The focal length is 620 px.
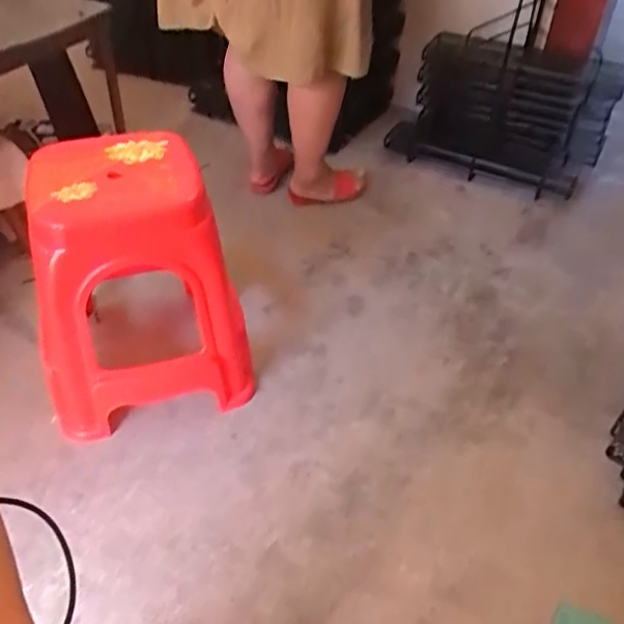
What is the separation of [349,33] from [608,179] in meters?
1.082

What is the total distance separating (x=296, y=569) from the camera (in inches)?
41.63

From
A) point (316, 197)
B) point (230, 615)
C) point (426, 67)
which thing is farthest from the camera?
point (426, 67)

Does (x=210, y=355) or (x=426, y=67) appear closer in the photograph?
(x=210, y=355)

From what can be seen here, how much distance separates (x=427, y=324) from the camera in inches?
61.06

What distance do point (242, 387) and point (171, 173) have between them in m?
0.498

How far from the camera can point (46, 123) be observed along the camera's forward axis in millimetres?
2411

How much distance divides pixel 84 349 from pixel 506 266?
1177 mm

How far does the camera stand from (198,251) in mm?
1096

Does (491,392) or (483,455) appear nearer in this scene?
(483,455)

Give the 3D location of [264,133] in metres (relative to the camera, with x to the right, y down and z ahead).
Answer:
(-0.157, -0.596, 2.076)

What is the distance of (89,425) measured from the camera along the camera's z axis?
1.255 m

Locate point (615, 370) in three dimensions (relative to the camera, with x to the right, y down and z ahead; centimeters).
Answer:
(72.1, 13.9, 148.1)

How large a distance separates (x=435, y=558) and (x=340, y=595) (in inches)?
7.28

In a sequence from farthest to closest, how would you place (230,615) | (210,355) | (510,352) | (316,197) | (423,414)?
(316,197) → (510,352) → (423,414) → (210,355) → (230,615)

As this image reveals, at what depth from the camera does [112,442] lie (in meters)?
1.263

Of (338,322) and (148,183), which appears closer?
(148,183)

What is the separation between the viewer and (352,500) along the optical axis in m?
1.164

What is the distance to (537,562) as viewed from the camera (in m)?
1.059

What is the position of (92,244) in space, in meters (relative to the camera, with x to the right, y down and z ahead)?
(-0.375, -0.116, 1.064)

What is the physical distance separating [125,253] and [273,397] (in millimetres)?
437

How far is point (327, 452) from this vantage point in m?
1.248

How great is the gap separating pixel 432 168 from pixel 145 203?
1239 mm
